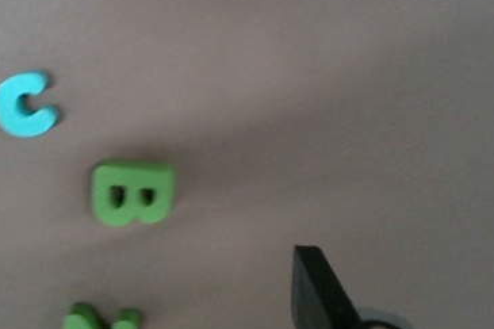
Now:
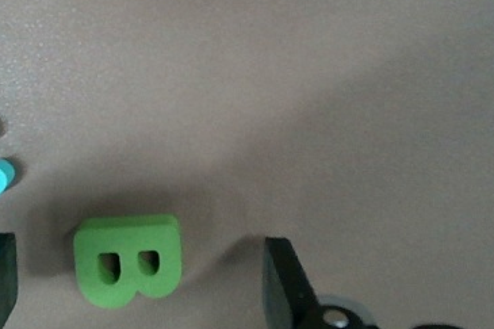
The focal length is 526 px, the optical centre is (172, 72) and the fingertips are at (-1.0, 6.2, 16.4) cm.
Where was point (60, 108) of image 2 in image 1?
[100, 73]
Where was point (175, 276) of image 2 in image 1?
[165, 209]
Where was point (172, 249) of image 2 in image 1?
[166, 190]
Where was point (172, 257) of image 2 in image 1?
[165, 195]
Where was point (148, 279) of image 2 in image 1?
[144, 209]
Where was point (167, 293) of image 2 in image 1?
[156, 220]
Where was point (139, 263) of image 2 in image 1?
[140, 196]
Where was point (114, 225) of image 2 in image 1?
[125, 166]
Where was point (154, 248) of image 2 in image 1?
[153, 187]
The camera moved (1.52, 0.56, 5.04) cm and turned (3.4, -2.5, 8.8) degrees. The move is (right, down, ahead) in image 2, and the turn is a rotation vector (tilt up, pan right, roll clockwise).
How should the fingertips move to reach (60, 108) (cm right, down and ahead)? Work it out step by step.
Same point in image 1: (100, 73)
Lens distortion: small
Without the rotation = (100, 73) rotated by (-3.4, 2.5, -8.8) degrees = (126, 113)
Disparity in x = 126 − 60 = 66 px
Pixels from centre = 126 − 172 = -46 px
Depth = (focal length × move right − pixels from centre × move ahead) ÷ disparity = (526 × 1.52 − (-46) × 5.04) ÷ 66 = (799.52 − (-231.84)) ÷ 66 = 1031.36 ÷ 66 = 15.6 cm
Right of the camera = (x − centre x) × depth ÷ focal length = (60 − 172) × 15.6 ÷ 526 = -3.3 cm
Down from the camera = (y − centre y) × depth ÷ focal length = (108 − 72) × 15.6 ÷ 526 = 1.1 cm
Offset = (right, down, depth) − fingertips = (-3.3, 1.1, 15.6) − (-1.0, 6.2, 16.4) = (-2.3, -5.1, -0.8) cm
Between the fingers? no
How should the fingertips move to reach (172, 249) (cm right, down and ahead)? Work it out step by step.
Same point in image 1: (166, 190)
Lens distortion: small
Without the rotation = (166, 190) rotated by (-3.4, 2.5, -8.8) degrees = (210, 221)
Disparity in x = 210 − 172 = 38 px
Pixels from centre = 210 − 172 = 38 px
Depth = (focal length × move right − pixels from centre × move ahead) ÷ disparity = (526 × 1.52 − 38 × 5.04) ÷ 38 = (799.52 − 191.52) ÷ 38 = 608 ÷ 38 = 16.0 cm
Right of the camera = (x − centre x) × depth ÷ focal length = (172 − 172) × 16.0 ÷ 526 = 0.0 cm
Down from the camera = (y − centre y) × depth ÷ focal length = (249 − 72) × 16.0 ÷ 526 = 5.4 cm
Offset = (right, down, depth) − fingertips = (0.0, 5.4, 16.0) − (-1.0, 6.2, 16.4) = (1.0, -0.8, -0.4) cm
Between the fingers? yes
